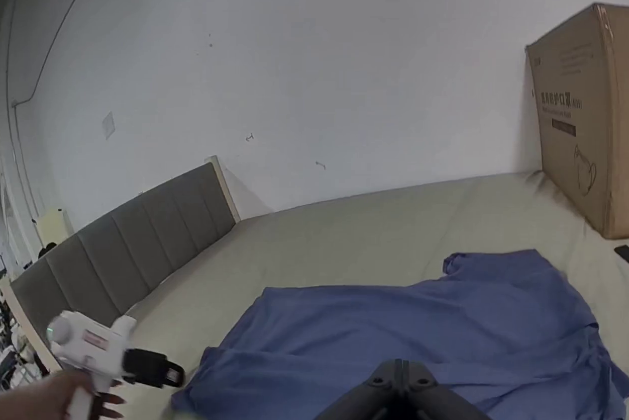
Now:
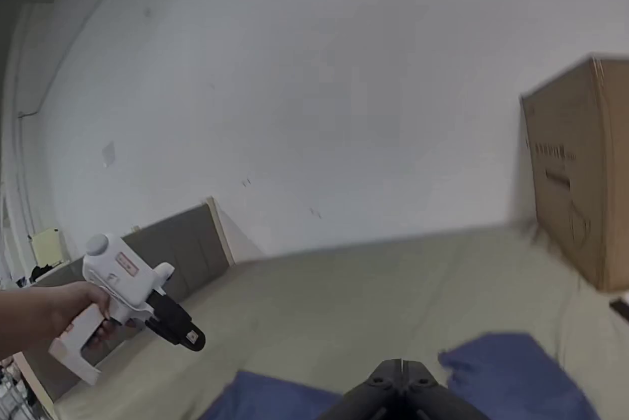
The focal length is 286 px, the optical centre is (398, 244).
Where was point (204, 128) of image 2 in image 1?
[204, 88]
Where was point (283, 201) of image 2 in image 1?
[287, 155]
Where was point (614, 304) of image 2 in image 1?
[619, 249]
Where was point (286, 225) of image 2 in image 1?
[290, 179]
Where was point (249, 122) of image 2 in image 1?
[250, 79]
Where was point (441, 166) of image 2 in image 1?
[446, 115]
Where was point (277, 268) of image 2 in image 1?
[283, 221]
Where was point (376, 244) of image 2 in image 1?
[381, 193]
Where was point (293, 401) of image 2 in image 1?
[303, 342]
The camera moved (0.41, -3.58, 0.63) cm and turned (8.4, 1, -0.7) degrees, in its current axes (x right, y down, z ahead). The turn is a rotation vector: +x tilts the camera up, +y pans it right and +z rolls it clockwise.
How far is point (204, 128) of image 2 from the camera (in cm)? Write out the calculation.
Same point in image 1: (204, 88)
Lens distortion: too large to triangulate
Depth by eye ≈ 117.8 cm
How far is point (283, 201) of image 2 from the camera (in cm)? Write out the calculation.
Same point in image 1: (287, 155)
Lens distortion: too large to triangulate
Depth by eye ≈ 124.3 cm
